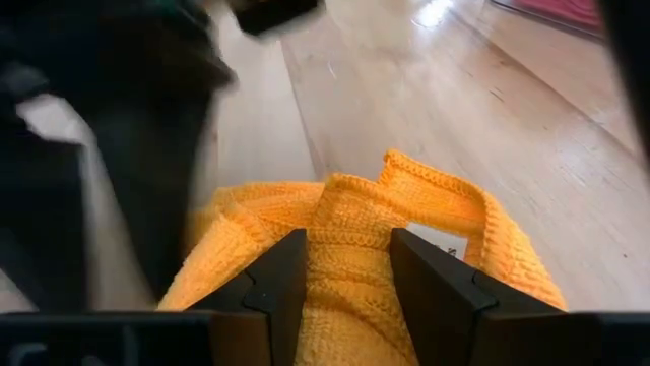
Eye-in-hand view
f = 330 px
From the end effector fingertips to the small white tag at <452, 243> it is 3.1 centimetres.
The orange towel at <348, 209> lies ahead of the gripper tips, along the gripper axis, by 0.6 centimetres.
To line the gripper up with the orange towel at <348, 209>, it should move 0.1 centimetres to the left and 0.9 centimetres up.
